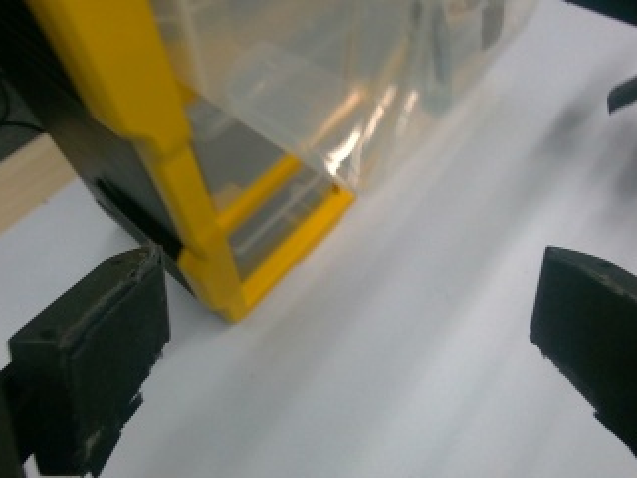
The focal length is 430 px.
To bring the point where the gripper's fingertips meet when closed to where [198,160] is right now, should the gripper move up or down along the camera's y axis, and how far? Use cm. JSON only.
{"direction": "up", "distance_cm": 4.1}

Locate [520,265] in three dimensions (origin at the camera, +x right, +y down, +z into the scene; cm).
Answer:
(16.9, 2.3, 36.3)

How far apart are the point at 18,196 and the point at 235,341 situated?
0.267m

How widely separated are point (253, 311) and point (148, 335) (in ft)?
0.844

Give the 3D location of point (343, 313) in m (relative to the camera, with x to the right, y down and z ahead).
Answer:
(0.019, 0.059, 0.340)

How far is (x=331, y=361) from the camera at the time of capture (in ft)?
1.052

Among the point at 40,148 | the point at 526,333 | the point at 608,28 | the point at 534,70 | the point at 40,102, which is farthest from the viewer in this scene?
the point at 608,28

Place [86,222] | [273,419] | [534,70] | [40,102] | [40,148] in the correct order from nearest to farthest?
[40,102] → [273,419] → [86,222] → [40,148] → [534,70]

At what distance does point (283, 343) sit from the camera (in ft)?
1.071

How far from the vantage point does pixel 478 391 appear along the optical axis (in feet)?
1.023

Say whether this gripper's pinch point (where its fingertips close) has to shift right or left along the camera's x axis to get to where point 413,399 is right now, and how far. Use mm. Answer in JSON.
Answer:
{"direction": "right", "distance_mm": 59}

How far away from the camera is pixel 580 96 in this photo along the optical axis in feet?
1.523

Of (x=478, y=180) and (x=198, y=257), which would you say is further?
(x=478, y=180)

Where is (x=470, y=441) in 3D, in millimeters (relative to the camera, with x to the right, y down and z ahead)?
(104, 138, 295)

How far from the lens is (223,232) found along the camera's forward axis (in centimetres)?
23.0

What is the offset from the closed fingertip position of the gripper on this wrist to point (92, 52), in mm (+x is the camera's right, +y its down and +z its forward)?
(-69, -58, 1)

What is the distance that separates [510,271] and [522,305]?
0.030 metres

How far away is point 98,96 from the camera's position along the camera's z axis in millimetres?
129

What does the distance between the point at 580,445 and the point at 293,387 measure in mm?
200

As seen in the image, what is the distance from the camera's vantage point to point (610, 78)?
47.8 cm

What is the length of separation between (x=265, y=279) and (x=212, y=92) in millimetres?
202

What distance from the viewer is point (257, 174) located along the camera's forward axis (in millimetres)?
239

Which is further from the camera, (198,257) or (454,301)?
(454,301)

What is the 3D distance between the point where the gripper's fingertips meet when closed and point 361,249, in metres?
0.256

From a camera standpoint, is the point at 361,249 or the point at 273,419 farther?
the point at 361,249

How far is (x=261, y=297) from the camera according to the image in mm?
329

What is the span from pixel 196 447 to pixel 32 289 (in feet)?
0.606
